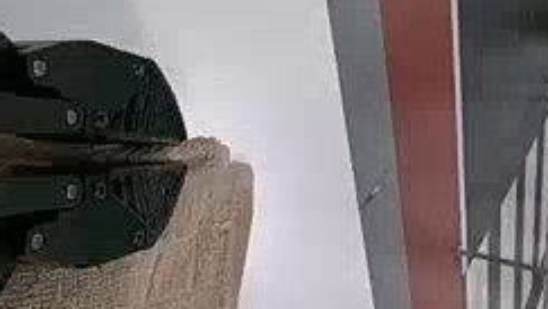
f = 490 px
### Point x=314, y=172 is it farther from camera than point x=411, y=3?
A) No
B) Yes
A

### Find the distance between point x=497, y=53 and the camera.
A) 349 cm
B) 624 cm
A

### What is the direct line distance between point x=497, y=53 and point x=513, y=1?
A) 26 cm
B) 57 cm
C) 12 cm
B

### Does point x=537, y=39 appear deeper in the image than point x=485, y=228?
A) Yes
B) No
A

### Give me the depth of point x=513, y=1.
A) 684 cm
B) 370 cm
B

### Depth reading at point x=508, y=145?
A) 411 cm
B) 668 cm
A

